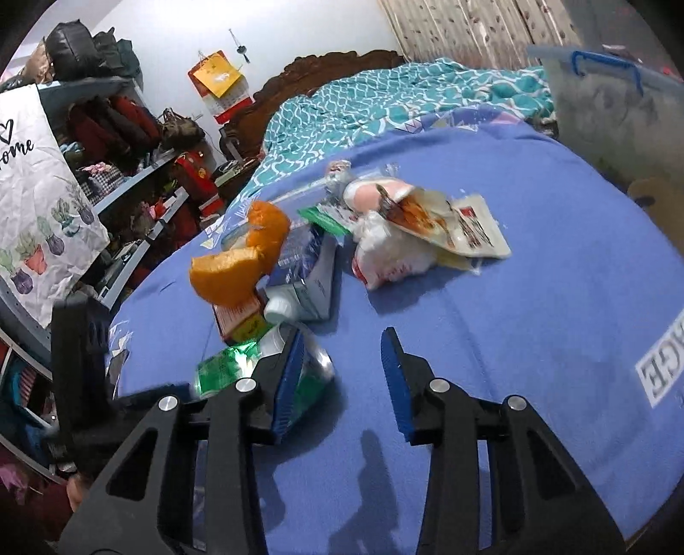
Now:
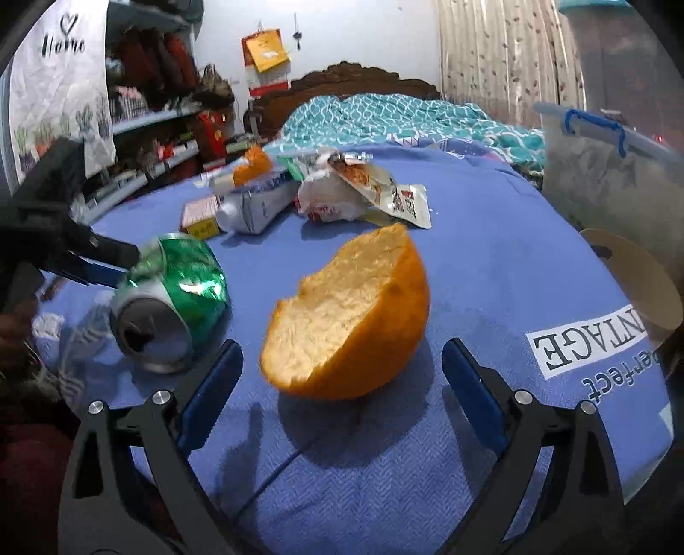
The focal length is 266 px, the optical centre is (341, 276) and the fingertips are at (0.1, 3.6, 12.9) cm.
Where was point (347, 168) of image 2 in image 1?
[405, 213]
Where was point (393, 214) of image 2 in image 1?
[471, 254]
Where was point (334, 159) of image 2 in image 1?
[386, 208]
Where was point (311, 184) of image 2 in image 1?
[373, 252]
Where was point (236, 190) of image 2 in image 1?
[277, 275]
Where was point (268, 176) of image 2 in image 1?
[300, 240]
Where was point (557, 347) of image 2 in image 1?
[657, 369]
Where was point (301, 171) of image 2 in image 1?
[336, 221]
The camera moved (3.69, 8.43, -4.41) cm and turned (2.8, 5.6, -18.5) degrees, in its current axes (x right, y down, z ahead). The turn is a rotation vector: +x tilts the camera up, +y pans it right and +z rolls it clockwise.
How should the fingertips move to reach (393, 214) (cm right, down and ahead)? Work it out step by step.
Same point in image 1: (471, 254)
Lens distortion: small
Corrected for the turn = (471, 254) rotated by (-2.8, -5.6, 18.5) degrees = (439, 304)
Disparity in y = 304 - 214 = 90 px
Pixels from centre = 304 - 276 = 28 px
Depth = (focal length · move down - pixels from centre · move ahead) / disparity = (266 · 8.43 - 28 · (-4.41)) / 90 = (2242.38 - (-123.48)) / 90 = 2365.86 / 90 = 26.3 cm
Right of the camera ≈ 5.3 cm
Down from the camera ≈ -6.3 cm
From the fingertips = (right, down, depth) - fingertips = (5.3, -6.3, 26.3) - (0.1, 3.6, 12.9) = (5.2, -9.9, 13.4) cm
Between the fingers? no
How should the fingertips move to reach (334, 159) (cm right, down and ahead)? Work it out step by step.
Same point in image 1: (386, 208)
Lens distortion: too large to triangulate
Depth by eye ≈ 25.5 cm
Right of the camera ≈ -0.7 cm
Down from the camera ≈ -12.0 cm
From the fingertips = (right, down, depth) - fingertips = (-0.7, -12.0, 25.5) - (0.1, 3.6, 12.9) = (-0.8, -15.6, 12.6) cm
Between the fingers? no
